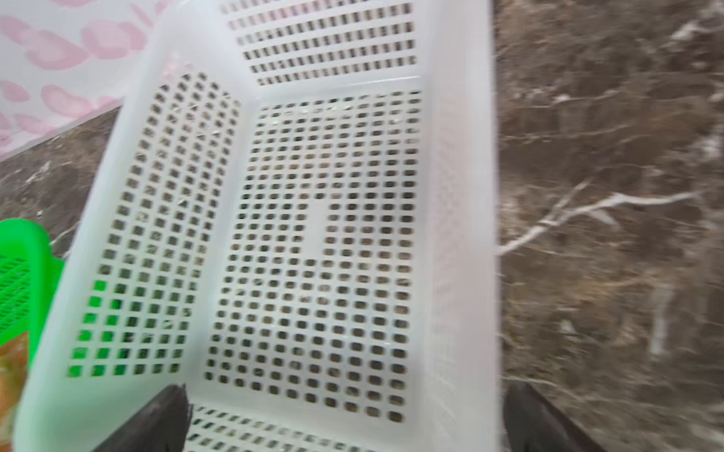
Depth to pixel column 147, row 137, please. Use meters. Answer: About 0.246 meters.
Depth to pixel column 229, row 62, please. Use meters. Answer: About 0.313 meters.
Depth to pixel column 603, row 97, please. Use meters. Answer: About 0.257 meters.
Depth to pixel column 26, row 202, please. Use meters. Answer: About 0.417 meters.
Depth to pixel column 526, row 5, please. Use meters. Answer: About 0.298 meters.
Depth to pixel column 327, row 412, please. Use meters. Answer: About 0.243 meters.
